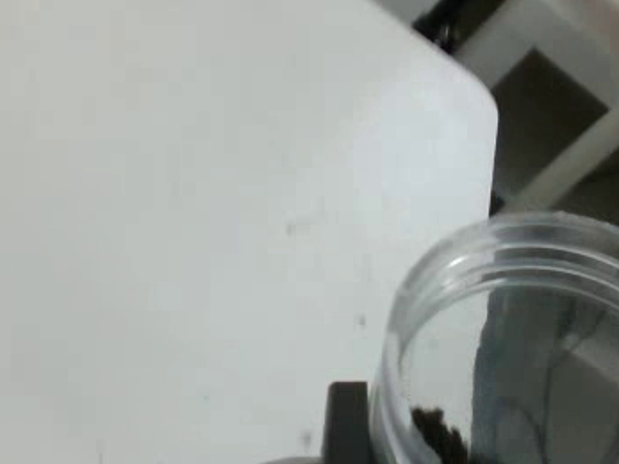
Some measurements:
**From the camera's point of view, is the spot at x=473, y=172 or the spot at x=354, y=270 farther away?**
The spot at x=473, y=172.

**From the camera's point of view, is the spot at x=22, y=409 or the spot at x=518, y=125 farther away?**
The spot at x=518, y=125.

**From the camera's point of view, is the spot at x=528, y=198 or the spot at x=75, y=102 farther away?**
The spot at x=528, y=198.

